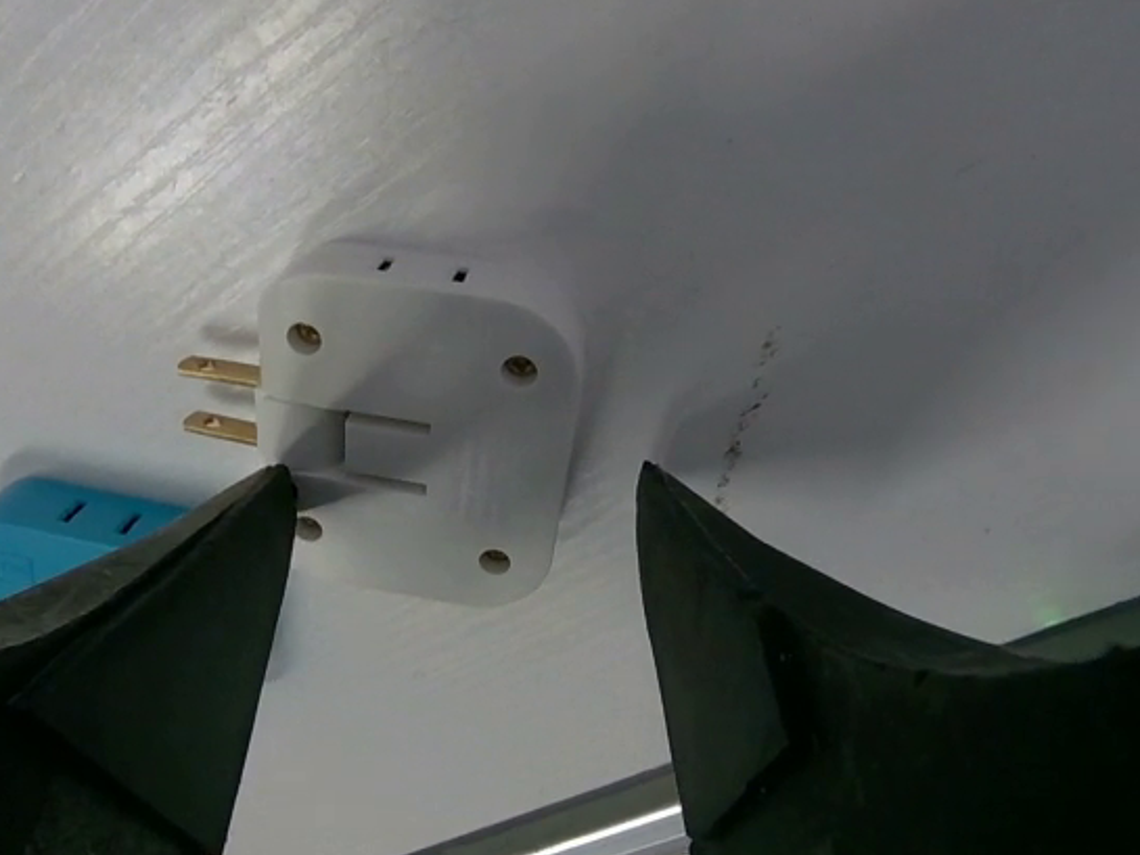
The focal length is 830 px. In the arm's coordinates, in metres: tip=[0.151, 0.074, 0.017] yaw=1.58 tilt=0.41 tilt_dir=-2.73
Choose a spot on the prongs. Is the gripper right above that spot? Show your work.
Prongs: at (226, 371)
Spot straight below the gripper: (461, 490)
Gap right in the image ≈ -0.047 m
Gap up in the image ≈ 0.016 m
Image right, in the arm's axes = (cos(yaw), sin(yaw)) = (cos(1.58), sin(1.58)) = (-0.009, 1.000)
Image up, in the arm's axes = (-sin(yaw), cos(yaw)) = (-1.000, -0.009)
Move = gap right × image right + gap up × image up = -0.047 × (-0.009, 1.000) + 0.016 × (-1.000, -0.009) = (-0.016, -0.047) m
New position = tip + move = (0.151, 0.074) + (-0.016, -0.047) = (0.135, 0.027) m
Length of the move = √((-0.016)² + (-0.047)²) = 0.050 m
Lined up (within 0.02 m)? 0.050 ≥ 0.02, so no
